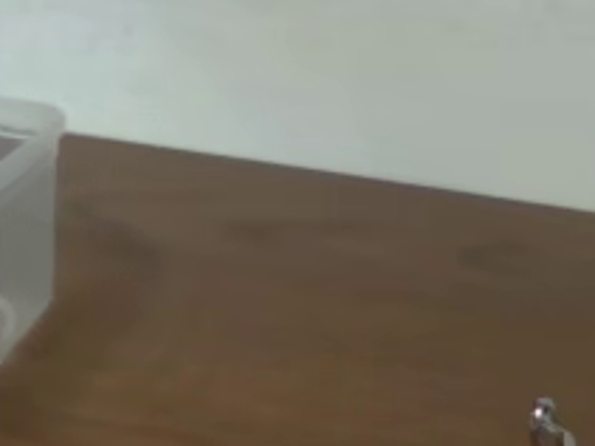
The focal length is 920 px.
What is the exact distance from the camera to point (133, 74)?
2.077 feet

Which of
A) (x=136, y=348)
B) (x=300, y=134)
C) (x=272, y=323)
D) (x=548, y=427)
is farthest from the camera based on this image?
(x=300, y=134)

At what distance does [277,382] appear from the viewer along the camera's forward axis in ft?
1.363

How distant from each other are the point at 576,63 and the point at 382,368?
25.7cm

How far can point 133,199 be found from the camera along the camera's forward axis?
0.577 m

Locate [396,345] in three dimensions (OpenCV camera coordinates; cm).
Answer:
(4.9, 6.1, 44.9)

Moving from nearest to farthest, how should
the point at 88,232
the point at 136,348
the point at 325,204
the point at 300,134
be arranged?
1. the point at 136,348
2. the point at 88,232
3. the point at 325,204
4. the point at 300,134

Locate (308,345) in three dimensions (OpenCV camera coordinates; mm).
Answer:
(6, 60, 443)

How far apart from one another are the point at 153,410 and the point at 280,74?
291mm

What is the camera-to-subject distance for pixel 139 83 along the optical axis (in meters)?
0.636

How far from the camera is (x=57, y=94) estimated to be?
65.1 cm

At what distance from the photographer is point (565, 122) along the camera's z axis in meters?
0.589

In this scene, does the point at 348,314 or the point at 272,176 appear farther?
the point at 272,176

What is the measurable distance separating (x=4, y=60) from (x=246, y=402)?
1.188 feet

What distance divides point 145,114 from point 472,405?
33.9 cm

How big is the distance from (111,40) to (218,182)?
12.1cm

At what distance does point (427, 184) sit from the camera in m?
0.627

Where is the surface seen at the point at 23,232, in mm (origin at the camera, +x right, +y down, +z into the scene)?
(-121, 5, 407)

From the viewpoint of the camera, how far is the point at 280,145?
636 mm

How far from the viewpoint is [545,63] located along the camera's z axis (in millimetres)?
577

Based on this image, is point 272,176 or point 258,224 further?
point 272,176

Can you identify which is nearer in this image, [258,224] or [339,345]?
[339,345]

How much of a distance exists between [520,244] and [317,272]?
0.135m
